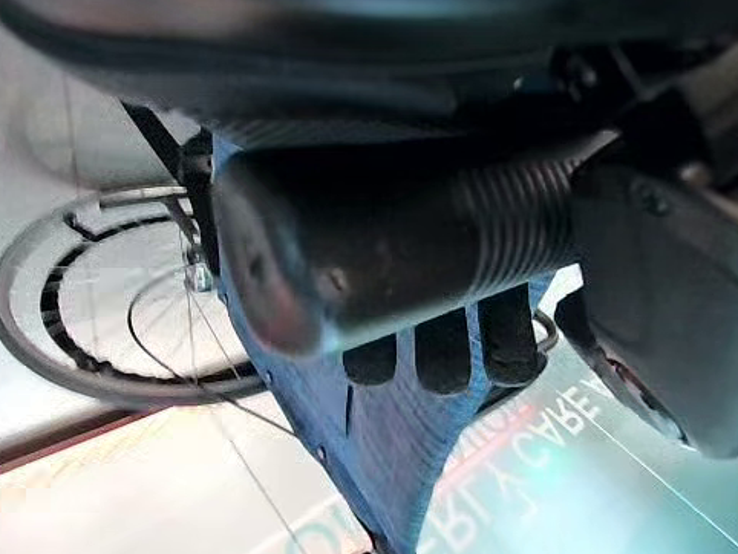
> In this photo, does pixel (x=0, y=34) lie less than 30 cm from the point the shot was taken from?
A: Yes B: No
B: No
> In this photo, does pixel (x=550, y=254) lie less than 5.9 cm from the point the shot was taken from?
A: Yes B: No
B: No
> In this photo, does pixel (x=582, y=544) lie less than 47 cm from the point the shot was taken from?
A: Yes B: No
B: No
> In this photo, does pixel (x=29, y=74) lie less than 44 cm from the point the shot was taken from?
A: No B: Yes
A: No
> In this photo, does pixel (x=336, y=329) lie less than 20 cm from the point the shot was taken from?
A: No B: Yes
B: Yes
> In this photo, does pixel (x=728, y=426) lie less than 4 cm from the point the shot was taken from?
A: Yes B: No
B: No
